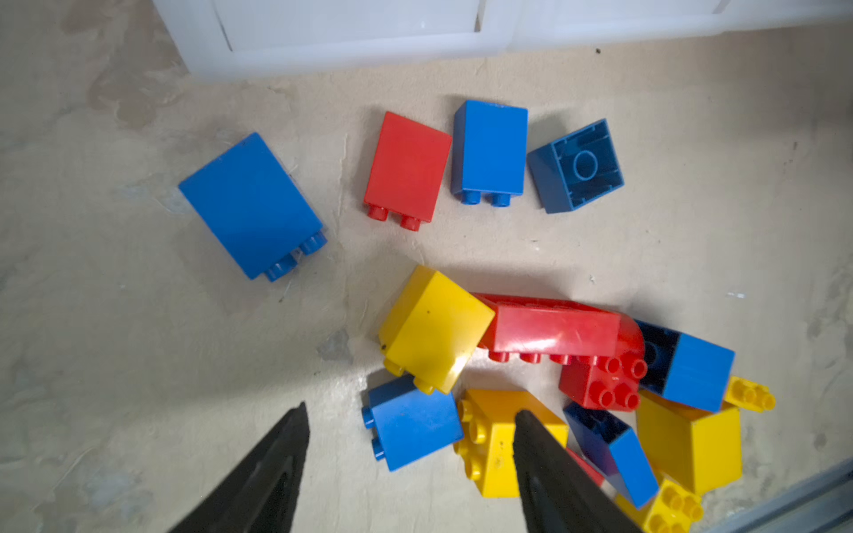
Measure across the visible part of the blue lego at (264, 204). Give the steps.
Real size ≈ 3.1 cm
Endpoints: (218, 239), (293, 184)
Apparent size = √((293 - 218)² + (239 - 184)²) = 93 px
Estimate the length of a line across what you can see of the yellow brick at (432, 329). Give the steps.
Real size ≈ 3.8 cm
Endpoints: (408, 372), (458, 286)
Apparent size = √((458 - 408)² + (372 - 286)²) = 99 px
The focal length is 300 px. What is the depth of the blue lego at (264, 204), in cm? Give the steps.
Depth = focal length · real size / apparent size = 300 · 3.1 / 93 = 10.0 cm
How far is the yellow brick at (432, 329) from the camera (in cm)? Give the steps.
Depth = focal length · real size / apparent size = 300 · 3.8 / 99 = 11.5 cm
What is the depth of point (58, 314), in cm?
12.3
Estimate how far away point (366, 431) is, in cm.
15.1
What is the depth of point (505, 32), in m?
0.12
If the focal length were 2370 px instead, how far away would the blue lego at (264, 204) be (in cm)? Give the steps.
Depth = focal length · real size / apparent size = 2370 · 3.1 / 93 = 79.0 cm
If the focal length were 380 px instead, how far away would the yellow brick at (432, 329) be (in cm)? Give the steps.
Depth = focal length · real size / apparent size = 380 · 3.8 / 99 = 14.6 cm
